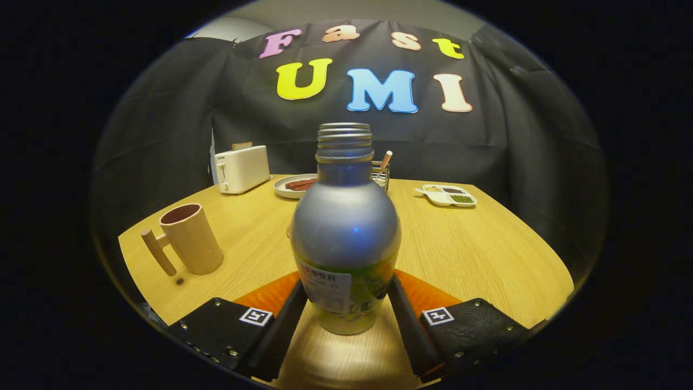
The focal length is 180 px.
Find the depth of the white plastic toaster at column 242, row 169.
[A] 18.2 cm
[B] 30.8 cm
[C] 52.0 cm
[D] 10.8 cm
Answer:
[C] 52.0 cm
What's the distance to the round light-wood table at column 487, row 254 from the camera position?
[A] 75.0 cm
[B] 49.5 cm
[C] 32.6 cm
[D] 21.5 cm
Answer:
[D] 21.5 cm
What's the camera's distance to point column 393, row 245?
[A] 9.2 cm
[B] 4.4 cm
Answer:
[A] 9.2 cm
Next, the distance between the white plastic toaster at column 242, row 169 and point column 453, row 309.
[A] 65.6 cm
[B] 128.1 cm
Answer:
[A] 65.6 cm
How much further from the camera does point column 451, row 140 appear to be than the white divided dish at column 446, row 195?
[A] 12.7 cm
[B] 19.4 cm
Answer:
[B] 19.4 cm
